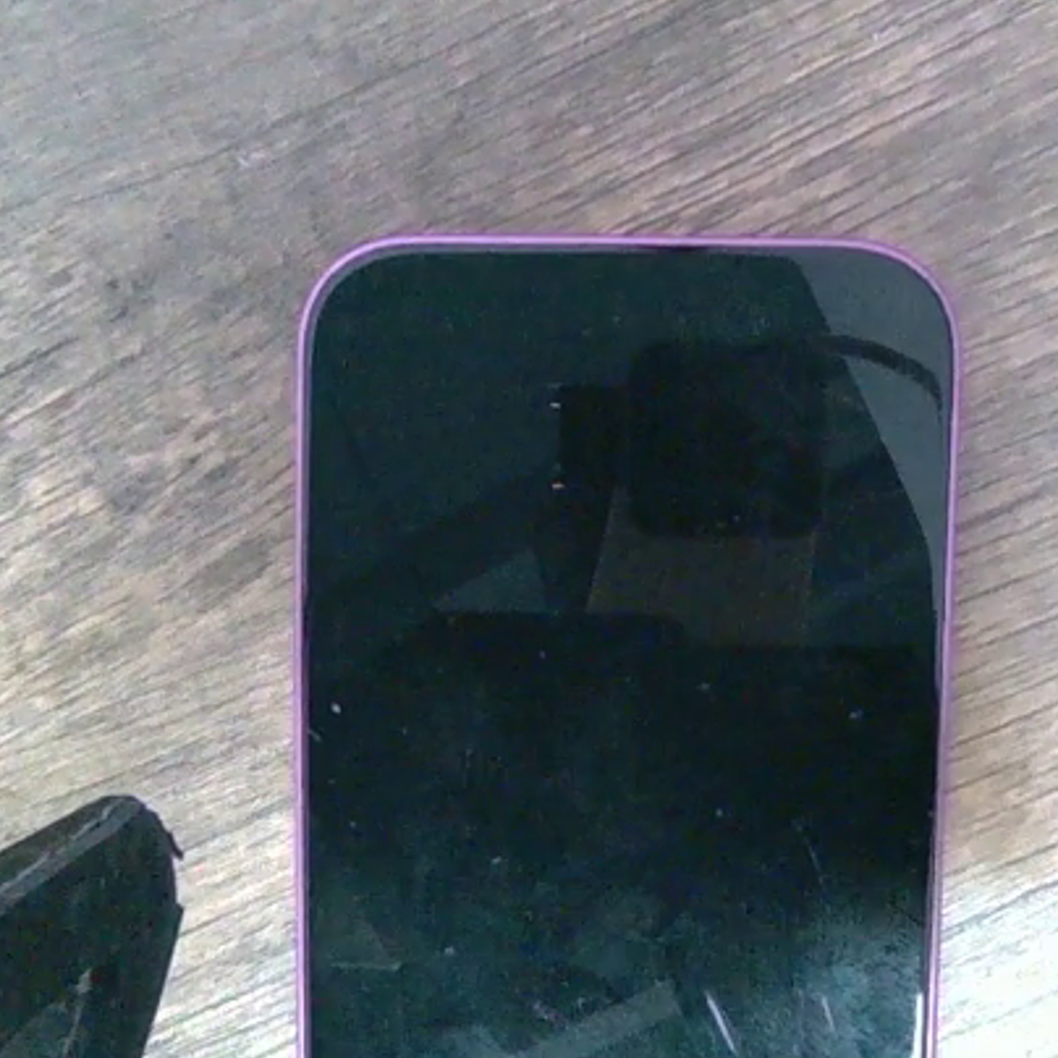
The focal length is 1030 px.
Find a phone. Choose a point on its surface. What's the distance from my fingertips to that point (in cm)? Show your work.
Where the fingertips would meet: pixel (635, 863), depth ≈ 9.5 cm
Phone: pixel (624, 705), depth ≈ 11.2 cm
Ahead = object depth − fingertip depth = 11.2 − 9.5 = 1.7 cm
Right of the fingertips ≈ -0.1 cm
Down from the fingertips ≈ -1.1 cm
Straight-line distance = √(ahead² + right² + down²) = √(1.7² + (-0.1)² + (-1.1)²) = 2.0 cm
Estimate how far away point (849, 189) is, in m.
0.11
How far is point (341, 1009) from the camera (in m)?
0.12
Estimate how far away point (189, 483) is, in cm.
12.2
